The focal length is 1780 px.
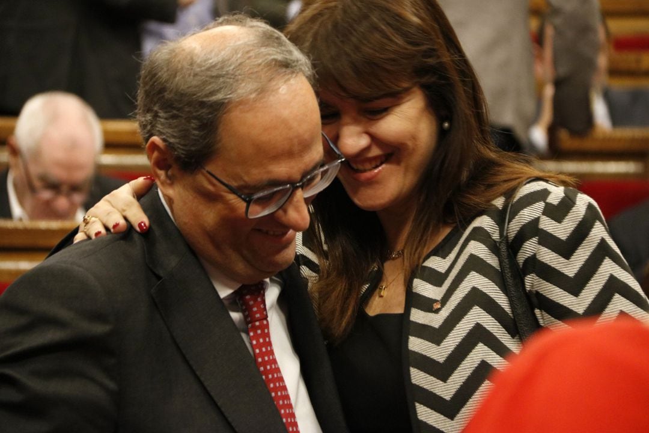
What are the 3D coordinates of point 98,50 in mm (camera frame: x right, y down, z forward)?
(-1031, -756, 8148)

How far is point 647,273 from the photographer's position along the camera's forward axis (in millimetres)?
4785

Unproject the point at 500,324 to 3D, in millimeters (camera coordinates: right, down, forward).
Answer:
(318, 195, 3227)

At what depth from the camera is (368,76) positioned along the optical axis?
341 cm

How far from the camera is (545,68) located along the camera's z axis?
382 inches

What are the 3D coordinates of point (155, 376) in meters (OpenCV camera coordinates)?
(-0.27, 0.25, 2.81)

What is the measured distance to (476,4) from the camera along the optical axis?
6.43 metres

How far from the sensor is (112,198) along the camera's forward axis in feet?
10.6

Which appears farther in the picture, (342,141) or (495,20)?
(495,20)

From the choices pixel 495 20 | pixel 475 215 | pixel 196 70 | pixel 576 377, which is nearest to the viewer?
pixel 576 377

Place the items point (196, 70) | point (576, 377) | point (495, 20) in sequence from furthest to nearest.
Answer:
point (495, 20), point (196, 70), point (576, 377)

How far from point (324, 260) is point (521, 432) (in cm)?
266

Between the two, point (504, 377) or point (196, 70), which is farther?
point (196, 70)

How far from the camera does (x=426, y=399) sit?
10.7ft

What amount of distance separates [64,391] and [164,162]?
0.63 meters

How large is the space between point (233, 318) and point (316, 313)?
1.62 ft

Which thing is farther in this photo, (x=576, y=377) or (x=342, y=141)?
(x=342, y=141)

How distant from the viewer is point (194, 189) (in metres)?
3.04

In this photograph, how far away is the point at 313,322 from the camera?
11.4 feet

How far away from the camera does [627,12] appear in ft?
40.3

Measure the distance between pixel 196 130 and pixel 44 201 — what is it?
4542 mm

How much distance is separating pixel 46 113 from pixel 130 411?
16.2ft

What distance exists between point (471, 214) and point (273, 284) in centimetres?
41
